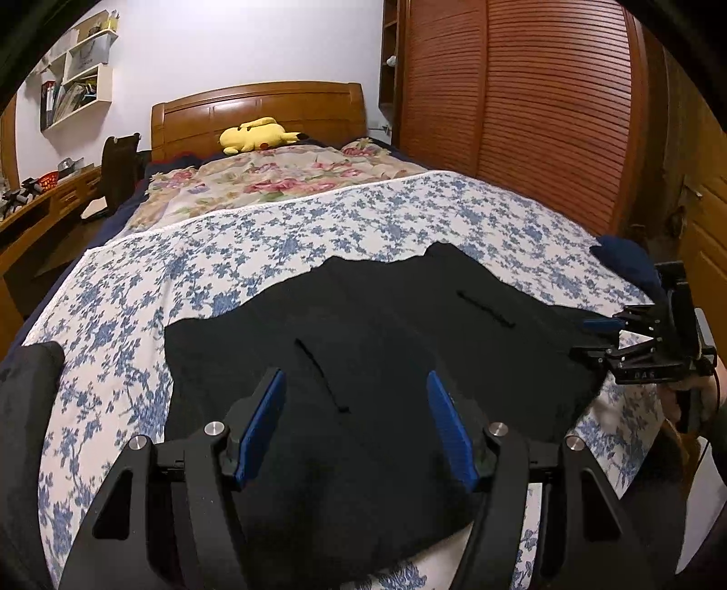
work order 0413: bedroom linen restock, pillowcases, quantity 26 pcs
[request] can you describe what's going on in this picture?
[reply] a black garment is laid out on a bed with a blue and white floral sheet, with gripper jaws in the foreground and another handheld gripper at the right, in a bedroom with wooden furniture.
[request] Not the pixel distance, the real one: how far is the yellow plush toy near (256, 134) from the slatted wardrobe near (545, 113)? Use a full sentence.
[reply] The vector from the yellow plush toy near (256, 134) to the slatted wardrobe near (545, 113) has a length of 1404 mm.
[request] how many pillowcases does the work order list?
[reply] 26 pcs
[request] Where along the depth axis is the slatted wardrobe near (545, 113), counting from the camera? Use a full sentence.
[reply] Looking through the camera, the slatted wardrobe near (545, 113) is about 610 mm away.
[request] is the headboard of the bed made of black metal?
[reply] no, it's brown wood
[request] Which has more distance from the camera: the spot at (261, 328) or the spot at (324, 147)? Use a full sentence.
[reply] Between the spot at (261, 328) and the spot at (324, 147), the one that lies farther from the camera is the spot at (324, 147).
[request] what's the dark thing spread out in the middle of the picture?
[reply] a black piece of clothing
